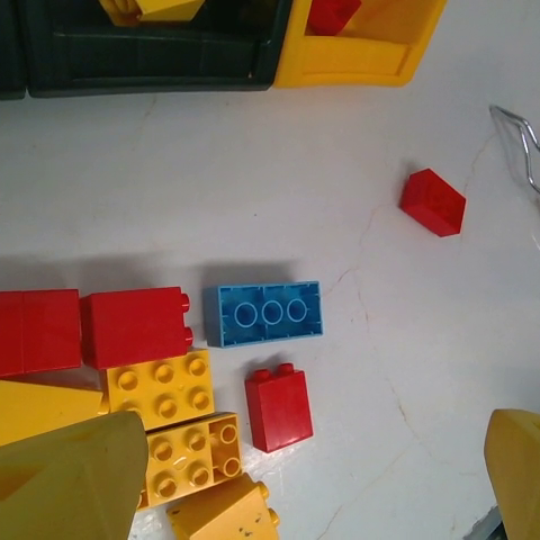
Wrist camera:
depth from camera for the red lego at [278, 404]
I need it in inches. Format: JSON Answer: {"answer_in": 9.6}
How about the blue brick at [273, 312], does it exceed 2.7 inches across? Format: JSON Answer: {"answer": false}
Tell me how wide the red lego at [278, 404] is. I need it in inches. Format: JSON Answer: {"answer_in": 1.4}
The yellow bin at [380, 45] vs the yellow brick at [168, 390], which is nearer the lens? Format: JSON Answer: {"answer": "yellow brick"}
what is distance between the red lego at [278, 404] and the yellow brick at [168, 390]
I need it in inches. Format: JSON Answer: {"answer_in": 2.5}
